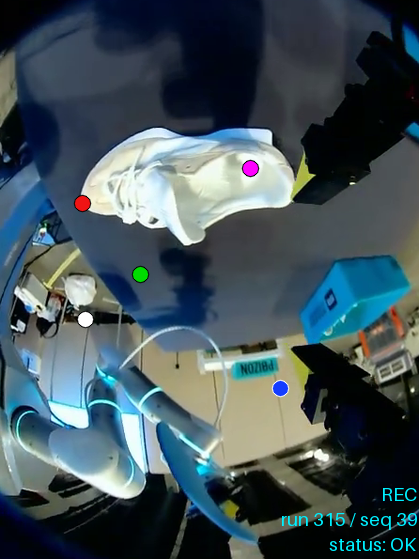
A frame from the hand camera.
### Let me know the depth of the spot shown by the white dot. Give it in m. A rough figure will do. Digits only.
2.22

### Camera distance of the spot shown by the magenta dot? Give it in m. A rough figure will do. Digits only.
0.19

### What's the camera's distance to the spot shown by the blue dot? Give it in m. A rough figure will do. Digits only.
2.08

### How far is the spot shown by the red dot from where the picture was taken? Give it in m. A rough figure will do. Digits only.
0.28

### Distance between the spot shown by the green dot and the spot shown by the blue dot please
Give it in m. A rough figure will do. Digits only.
2.35

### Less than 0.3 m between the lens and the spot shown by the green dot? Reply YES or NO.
NO

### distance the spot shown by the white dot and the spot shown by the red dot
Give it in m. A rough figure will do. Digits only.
2.49

